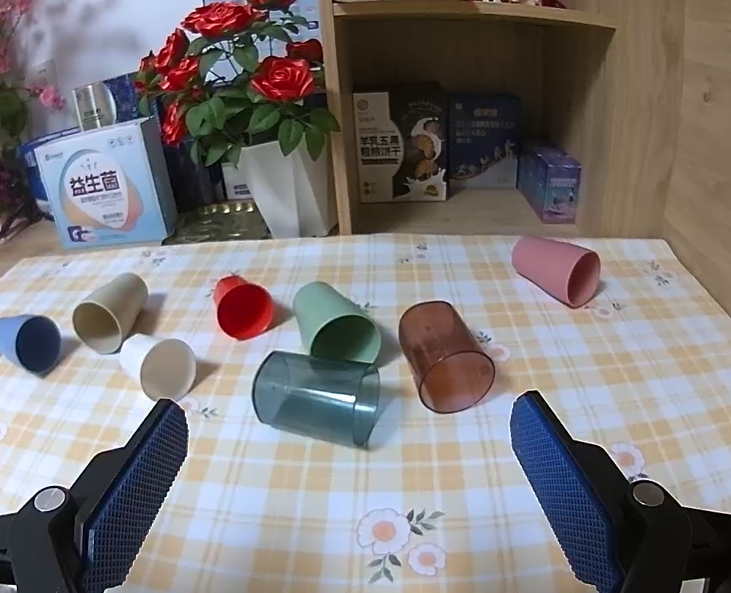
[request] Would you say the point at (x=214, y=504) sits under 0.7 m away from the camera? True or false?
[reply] true
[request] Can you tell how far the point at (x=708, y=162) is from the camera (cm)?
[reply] 50.2 cm
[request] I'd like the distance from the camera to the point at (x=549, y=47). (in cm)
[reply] 78.0 cm
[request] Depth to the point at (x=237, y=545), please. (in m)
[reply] 0.290 m
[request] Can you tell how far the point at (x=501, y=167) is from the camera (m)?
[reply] 0.914 m
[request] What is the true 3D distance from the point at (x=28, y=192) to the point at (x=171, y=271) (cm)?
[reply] 74.0 cm
